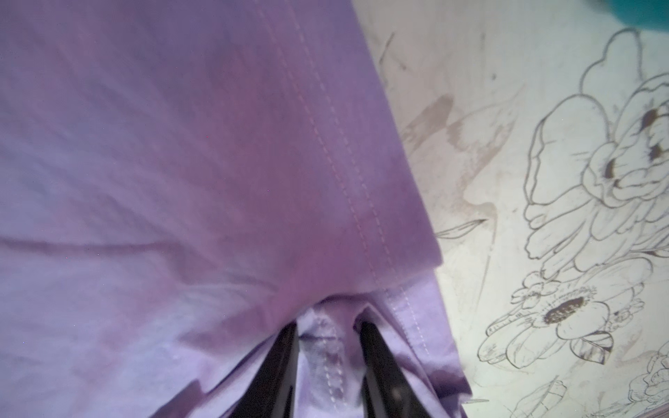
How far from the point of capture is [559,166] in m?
0.089

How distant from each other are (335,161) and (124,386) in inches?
4.59

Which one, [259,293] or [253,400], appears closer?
[253,400]

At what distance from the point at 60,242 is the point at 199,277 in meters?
0.038

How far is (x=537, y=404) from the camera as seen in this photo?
0.167m

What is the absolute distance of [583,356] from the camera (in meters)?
0.151

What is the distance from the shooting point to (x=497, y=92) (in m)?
0.074

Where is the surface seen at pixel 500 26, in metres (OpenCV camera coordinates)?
(0.049, -0.047, 0.067)

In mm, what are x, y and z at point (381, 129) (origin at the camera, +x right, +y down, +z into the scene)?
(16, -22, 73)

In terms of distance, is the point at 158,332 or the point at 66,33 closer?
the point at 66,33

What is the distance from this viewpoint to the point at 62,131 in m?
0.059

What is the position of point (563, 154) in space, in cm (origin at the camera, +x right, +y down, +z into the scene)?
(8.8, -1.8, 8.8)

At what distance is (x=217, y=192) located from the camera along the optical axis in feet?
0.234

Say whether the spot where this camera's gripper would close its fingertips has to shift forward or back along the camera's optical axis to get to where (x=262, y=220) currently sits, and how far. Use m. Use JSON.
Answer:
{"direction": "back", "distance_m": 0.018}

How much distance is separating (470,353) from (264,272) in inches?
4.82

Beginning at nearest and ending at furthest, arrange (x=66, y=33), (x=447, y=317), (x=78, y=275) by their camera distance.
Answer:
(x=66, y=33), (x=78, y=275), (x=447, y=317)

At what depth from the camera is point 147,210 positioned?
0.229ft

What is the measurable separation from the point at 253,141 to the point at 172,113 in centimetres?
2.1

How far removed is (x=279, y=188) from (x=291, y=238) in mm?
17

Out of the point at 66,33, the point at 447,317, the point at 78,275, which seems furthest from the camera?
the point at 447,317

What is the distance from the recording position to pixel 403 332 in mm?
111

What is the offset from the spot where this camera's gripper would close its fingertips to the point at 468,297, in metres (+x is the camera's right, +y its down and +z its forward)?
(0.065, -0.010, 0.015)

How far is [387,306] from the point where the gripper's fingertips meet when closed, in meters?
0.027

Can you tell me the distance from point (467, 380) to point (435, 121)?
0.145 meters

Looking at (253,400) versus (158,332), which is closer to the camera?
(253,400)

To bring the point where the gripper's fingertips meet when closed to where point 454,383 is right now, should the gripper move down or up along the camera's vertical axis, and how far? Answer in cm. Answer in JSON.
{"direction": "down", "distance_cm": 4.5}

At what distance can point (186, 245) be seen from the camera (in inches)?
2.97
